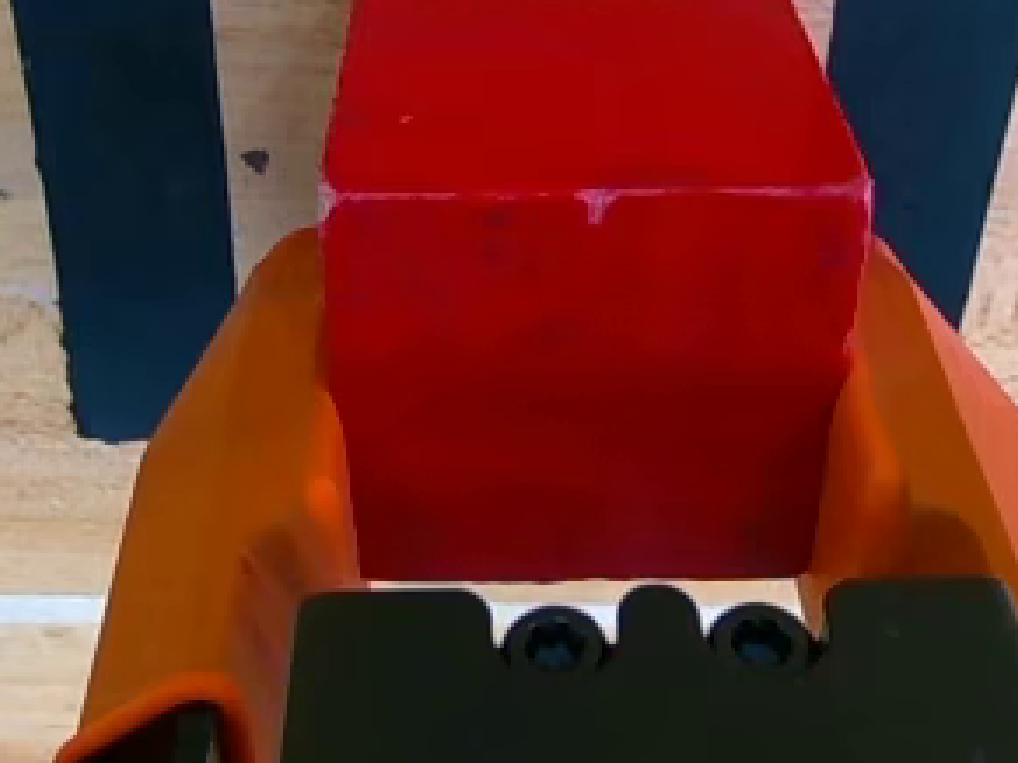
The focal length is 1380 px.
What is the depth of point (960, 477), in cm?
9.8
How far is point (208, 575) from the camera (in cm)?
9.5
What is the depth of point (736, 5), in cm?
12.5
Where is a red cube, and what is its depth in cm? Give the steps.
Pixel: (596, 197)
Edges: (327, 274), (858, 274)
Size in the image = 858 − 327 = 531 px
Actual size ≈ 4.0 cm
Distance = focal length × actual size ÷ size in the image = 1380 × 4.0 ÷ 531 = 10.4 cm
